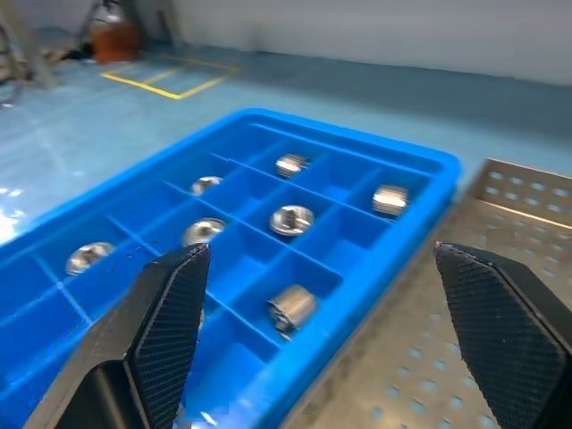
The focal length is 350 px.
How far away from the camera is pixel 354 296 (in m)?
0.187

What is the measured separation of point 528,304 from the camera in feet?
0.217

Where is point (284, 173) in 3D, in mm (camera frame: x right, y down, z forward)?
(2, -41, 354)

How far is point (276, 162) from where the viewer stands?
0.362 metres

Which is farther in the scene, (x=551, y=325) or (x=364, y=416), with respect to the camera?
(x=364, y=416)

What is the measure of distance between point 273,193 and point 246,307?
0.110m

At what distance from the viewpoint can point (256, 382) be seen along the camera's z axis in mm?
156

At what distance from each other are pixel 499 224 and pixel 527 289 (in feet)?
0.867

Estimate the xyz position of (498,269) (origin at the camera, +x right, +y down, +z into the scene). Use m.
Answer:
(0.047, 0.012, 0.076)

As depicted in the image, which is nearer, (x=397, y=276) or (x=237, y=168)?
(x=397, y=276)

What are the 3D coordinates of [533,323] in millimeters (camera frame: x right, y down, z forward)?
(46, 20, 64)

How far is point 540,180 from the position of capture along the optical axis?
28.8 cm

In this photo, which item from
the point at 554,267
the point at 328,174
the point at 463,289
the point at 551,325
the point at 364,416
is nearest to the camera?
the point at 551,325

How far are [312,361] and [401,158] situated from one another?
0.193 m

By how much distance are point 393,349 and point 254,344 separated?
0.290 ft

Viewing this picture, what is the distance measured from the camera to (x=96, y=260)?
270 mm

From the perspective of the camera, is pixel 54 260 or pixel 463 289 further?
pixel 54 260

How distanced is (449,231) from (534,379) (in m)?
0.238

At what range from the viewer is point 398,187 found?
0.958ft

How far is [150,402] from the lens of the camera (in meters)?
0.063

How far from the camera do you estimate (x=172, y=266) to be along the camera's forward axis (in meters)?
0.079

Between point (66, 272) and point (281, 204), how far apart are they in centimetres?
18.5

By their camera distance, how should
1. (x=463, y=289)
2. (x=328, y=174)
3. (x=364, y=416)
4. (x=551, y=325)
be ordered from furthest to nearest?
1. (x=328, y=174)
2. (x=364, y=416)
3. (x=463, y=289)
4. (x=551, y=325)
